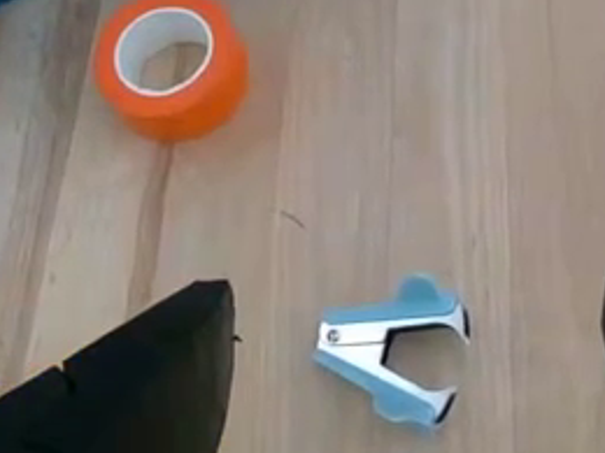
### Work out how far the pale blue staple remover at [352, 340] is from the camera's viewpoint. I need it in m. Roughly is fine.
roughly 0.27 m

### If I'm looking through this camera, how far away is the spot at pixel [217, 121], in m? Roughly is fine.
roughly 0.32 m

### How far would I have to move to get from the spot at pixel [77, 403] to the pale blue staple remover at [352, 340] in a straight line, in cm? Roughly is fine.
roughly 21 cm

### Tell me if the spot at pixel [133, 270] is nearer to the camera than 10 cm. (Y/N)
N

